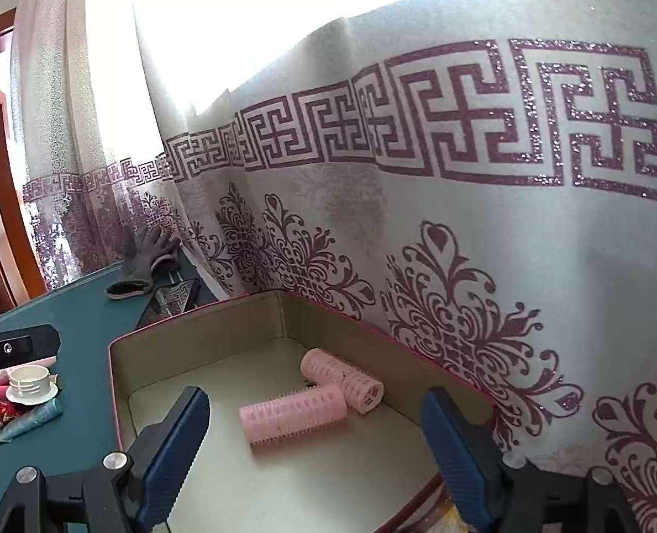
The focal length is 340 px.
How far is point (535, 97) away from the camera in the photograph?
0.081m

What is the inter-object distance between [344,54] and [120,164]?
697mm

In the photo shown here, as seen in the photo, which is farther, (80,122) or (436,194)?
(80,122)

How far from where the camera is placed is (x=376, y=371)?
240 millimetres

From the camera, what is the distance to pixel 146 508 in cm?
5.3

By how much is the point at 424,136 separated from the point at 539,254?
2.35 inches

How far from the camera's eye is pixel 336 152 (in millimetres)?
202

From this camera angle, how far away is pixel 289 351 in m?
0.312

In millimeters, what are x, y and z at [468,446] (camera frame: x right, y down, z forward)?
(37, 46, 74)

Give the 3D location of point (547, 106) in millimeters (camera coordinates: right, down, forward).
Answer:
(68, -52, 80)

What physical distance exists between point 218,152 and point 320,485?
1.159 feet

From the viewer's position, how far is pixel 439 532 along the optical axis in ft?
0.441

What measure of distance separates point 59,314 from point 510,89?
66.5 cm

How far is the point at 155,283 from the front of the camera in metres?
0.513

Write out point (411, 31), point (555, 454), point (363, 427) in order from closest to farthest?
point (411, 31), point (555, 454), point (363, 427)

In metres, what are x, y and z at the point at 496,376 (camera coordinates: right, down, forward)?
(0.082, 0.051, 0.144)

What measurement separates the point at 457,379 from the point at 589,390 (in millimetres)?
80

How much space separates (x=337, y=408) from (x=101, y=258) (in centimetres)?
75.1

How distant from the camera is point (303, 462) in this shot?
191 mm

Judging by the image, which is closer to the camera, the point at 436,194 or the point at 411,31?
the point at 411,31

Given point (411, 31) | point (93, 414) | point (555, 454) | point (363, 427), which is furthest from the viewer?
point (93, 414)

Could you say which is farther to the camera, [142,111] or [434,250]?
[142,111]

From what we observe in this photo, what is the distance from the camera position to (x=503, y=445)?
150 mm
